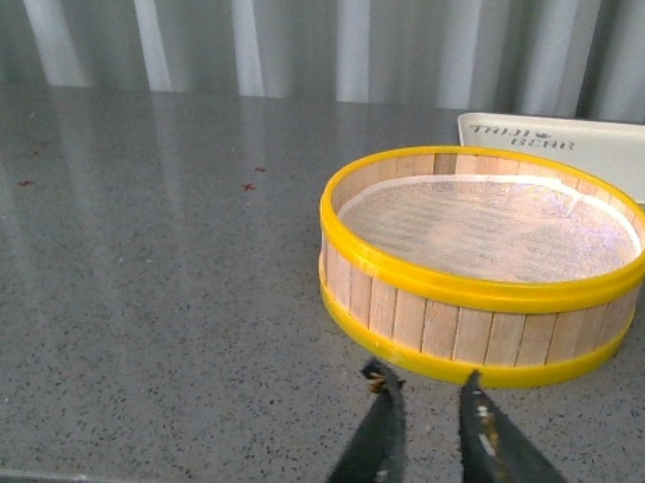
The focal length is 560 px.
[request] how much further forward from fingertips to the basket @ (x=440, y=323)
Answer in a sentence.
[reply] For the fingertips to be even with the basket, the arm must advance 17.1 cm.
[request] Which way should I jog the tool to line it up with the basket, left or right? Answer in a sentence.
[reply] To line up with the basket, the gripper must shift right.
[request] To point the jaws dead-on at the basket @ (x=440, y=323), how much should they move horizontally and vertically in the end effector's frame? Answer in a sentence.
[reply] In the gripper's own frame, pointing the fingers straight at the basket @ (x=440, y=323) calls for a shift of 2.7 cm to the right and 9.6 cm down.
